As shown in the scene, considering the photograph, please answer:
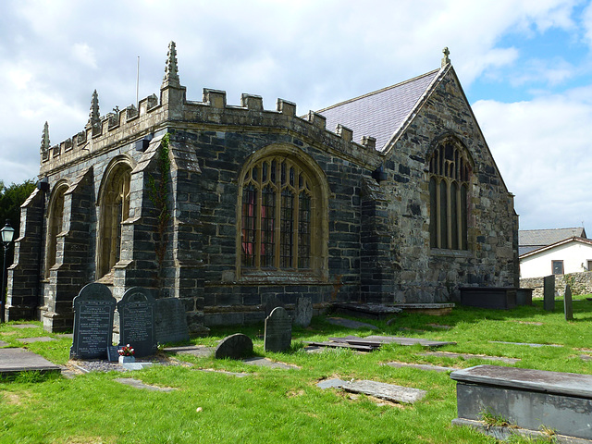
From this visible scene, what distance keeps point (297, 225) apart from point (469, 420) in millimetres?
10287

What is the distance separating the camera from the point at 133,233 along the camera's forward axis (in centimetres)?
1195

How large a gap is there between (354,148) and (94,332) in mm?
10007

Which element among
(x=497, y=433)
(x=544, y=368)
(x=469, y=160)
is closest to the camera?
(x=497, y=433)

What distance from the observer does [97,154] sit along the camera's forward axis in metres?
16.0

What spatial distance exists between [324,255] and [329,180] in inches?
91.9

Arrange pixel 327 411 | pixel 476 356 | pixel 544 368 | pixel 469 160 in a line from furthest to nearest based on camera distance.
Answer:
pixel 469 160 → pixel 476 356 → pixel 544 368 → pixel 327 411

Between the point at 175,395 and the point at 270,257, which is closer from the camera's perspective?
the point at 175,395

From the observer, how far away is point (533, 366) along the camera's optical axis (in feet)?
24.7

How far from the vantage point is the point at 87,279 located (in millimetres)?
15320

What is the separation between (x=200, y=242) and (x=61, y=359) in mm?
4224

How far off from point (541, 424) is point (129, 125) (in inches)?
517

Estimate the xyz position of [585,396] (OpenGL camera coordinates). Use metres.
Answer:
(2.43, -1.47, -4.20)

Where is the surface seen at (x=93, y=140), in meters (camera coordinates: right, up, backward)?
(-6.57, 2.66, -16.20)

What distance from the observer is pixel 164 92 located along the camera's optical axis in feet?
43.1

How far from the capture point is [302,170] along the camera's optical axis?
594 inches

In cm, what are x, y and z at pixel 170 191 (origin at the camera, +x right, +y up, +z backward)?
(-307, 76, -1223)

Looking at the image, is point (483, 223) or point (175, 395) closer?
point (175, 395)

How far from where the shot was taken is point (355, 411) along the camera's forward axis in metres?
5.57

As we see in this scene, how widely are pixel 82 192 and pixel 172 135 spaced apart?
4.84m

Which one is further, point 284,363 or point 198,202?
point 198,202

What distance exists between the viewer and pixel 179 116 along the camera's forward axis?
12.9m

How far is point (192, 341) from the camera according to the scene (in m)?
10.9
